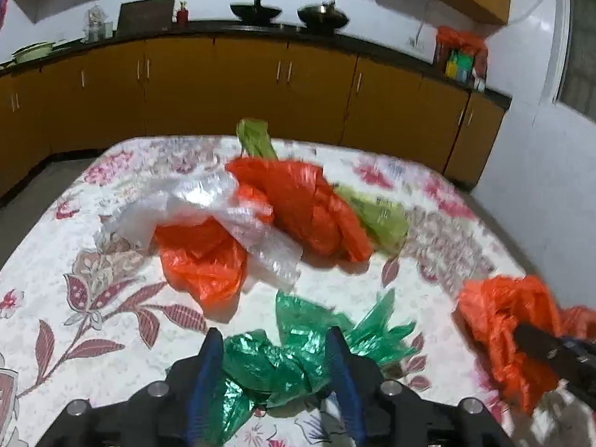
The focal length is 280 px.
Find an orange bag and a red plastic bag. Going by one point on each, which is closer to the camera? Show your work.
Orange bag: at (308, 209), depth ≈ 19.4 cm
Red plastic bag: at (493, 305), depth ≈ 15.8 cm
Depths: 15.8 < 19.4
Closer to the camera: red plastic bag
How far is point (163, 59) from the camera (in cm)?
112.2
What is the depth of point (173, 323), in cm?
16.2
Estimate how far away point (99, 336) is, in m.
0.146
